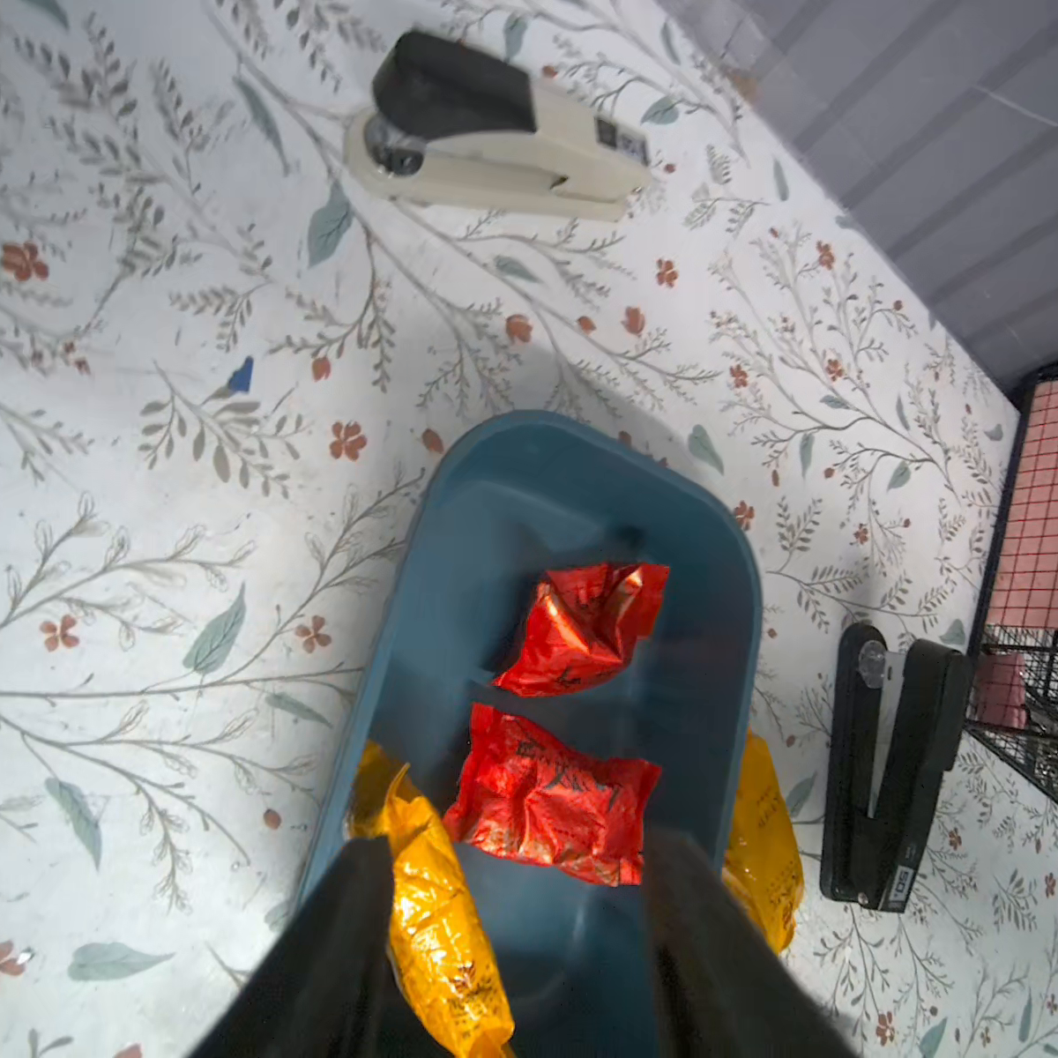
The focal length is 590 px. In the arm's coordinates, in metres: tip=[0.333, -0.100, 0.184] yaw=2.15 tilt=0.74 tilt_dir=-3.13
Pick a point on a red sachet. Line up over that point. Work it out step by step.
Red sachet: at (548, 806)
Going straight down, the gripper lands at: (364, 739)
Offset right in the image ≈ 0.084 m
Offset up in the image ≈ -0.037 m
Image right, in the arm's axes = (cos(yaw), sin(yaw)) = (cos(2.15), sin(2.15)) = (-0.547, 0.837)
Image up, in the arm's axes = (-sin(yaw), cos(yaw)) = (-0.837, -0.547)
Move = offset right * image right + offset up * image up = 0.084 * (-0.547, 0.837) + (-0.037) * (-0.837, -0.547) = (-0.015, 0.091) m
New position = tip + move = (0.333, -0.100) + (-0.015, 0.091) = (0.318, -0.009) m
Length of the move = sqrt((-0.015)^2 + 0.091^2) = 0.092 m
Lined up already (within 0.02 m)? 0.092 >= 0.02, so no
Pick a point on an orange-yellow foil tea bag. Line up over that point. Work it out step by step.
Orange-yellow foil tea bag: at (436, 938)
Going straight down, the gripper lands at: (364, 739)
Offset right in the image ≈ 0.028 m
Offset up in the image ≈ -0.065 m
Image right, in the arm's axes = (cos(yaw), sin(yaw)) = (cos(2.15), sin(2.15)) = (-0.547, 0.837)
Image up, in the arm's axes = (-sin(yaw), cos(yaw)) = (-0.837, -0.547)
Move = offset right * image right + offset up * image up = 0.028 * (-0.547, 0.837) + (-0.065) * (-0.837, -0.547) = (0.039, 0.059) m
New position = tip + move = (0.333, -0.100) + (0.039, 0.059) = (0.372, -0.041) m
Length of the move = sqrt(0.039^2 + 0.059^2) = 0.071 m
Lined up already (within 0.02 m)? 0.071 >= 0.02, so no
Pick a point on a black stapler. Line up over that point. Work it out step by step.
Black stapler: at (901, 696)
Going straight down, the gripper lands at: (364, 739)
Offset right in the image ≈ 0.319 m
Offset up in the image ≈ -0.009 m (measured parallel to the ground, though from here the point appears above the landing spot)
Image right, in the arm's axes = (cos(yaw), sin(yaw)) = (cos(2.15), sin(2.15)) = (-0.547, 0.837)
Image up, in the arm's axes = (-sin(yaw), cos(yaw)) = (-0.837, -0.547)
Move = offset right * image right + offset up * image up = 0.319 * (-0.547, 0.837) + (-0.009) * (-0.837, -0.547) = (-0.167, 0.272) m
New position = tip + move = (0.333, -0.100) + (-0.167, 0.272) = (0.166, 0.172) m
Length of the move = sqrt((-0.167)^2 + 0.272^2) = 0.319 m
Lined up already (within 0.02 m)? 0.319 >= 0.02, so no
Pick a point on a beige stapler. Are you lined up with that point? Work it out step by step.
Beige stapler: at (478, 137)
Going straight down, the gripper lands at: (364, 739)
Offset right in the image ≈ 0.047 m
Offset up in the image ≈ 0.230 m
Image right, in the arm's axes = (cos(yaw), sin(yaw)) = (cos(2.15), sin(2.15)) = (-0.547, 0.837)
Image up, in the arm's axes = (-sin(yaw), cos(yaw)) = (-0.837, -0.547)
Move = offset right * image right + offset up * image up = 0.047 * (-0.547, 0.837) + 0.230 * (-0.837, -0.547) = (-0.218, -0.086) m
New position = tip + move = (0.333, -0.100) + (-0.218, -0.086) = (0.115, -0.186) m
Length of the move = sqrt((-0.218)^2 + (-0.086)^2) = 0.234 m
Lined up (within 0.02 m)? 0.234 >= 0.02, so no
